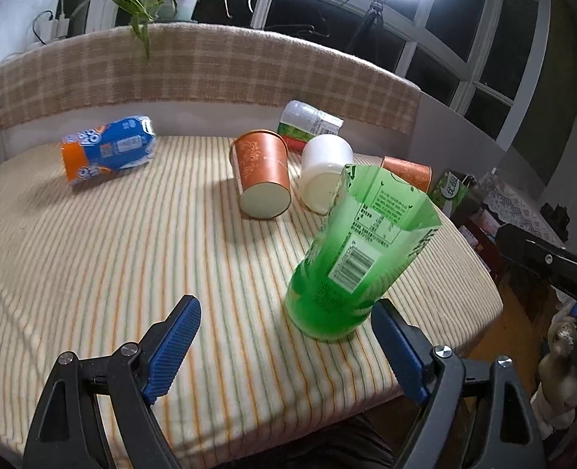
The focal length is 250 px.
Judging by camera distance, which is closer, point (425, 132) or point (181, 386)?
point (181, 386)

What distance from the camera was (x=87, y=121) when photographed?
0.26 metres

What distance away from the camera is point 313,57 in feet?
1.10

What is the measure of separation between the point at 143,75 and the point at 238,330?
1.205ft

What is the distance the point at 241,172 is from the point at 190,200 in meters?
0.07

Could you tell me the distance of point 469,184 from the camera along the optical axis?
0.74 m

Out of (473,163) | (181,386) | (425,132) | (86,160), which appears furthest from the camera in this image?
(473,163)

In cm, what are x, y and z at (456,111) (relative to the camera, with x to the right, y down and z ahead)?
(135.7, -98.7, 143.5)

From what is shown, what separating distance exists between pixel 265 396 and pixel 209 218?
17.3cm

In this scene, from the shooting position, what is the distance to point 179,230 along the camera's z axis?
0.700ft

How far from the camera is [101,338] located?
119 mm

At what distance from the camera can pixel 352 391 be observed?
14.9 cm

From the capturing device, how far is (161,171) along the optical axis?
27.2cm

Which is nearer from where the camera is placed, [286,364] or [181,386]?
[181,386]

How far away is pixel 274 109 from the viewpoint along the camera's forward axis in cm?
38.7

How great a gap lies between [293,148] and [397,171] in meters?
0.18

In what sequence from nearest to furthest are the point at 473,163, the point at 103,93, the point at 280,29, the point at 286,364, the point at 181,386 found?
the point at 181,386, the point at 286,364, the point at 103,93, the point at 280,29, the point at 473,163

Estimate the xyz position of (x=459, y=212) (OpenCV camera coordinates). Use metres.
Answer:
(0.614, -0.077, 0.719)

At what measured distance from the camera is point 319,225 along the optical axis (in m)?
0.28

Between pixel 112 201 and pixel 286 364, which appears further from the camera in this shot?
pixel 112 201

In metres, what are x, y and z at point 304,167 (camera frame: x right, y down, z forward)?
(0.019, -0.077, 0.274)

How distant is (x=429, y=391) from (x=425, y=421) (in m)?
0.01

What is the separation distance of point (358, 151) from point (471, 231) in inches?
17.63
